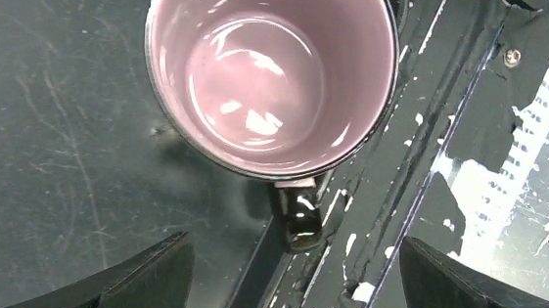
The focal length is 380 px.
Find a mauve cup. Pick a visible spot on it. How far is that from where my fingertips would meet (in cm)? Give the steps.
Where the fingertips would meet: at (295, 241), depth ≈ 14.9 cm
Mauve cup: at (273, 60), depth ≈ 19.4 cm
Forward = object depth − fingertip depth = 19.4 − 14.9 = 4.5 cm
Right of the fingertips ≈ -1.2 cm
Down from the fingertips ≈ -8.7 cm
Straight-line distance = √(forward² + right² + down²) = √(4.5² + (-1.2)² + (-8.7)²) = 9.9 cm
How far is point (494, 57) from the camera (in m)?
0.243
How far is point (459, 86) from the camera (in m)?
0.242
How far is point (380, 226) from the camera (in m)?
0.241
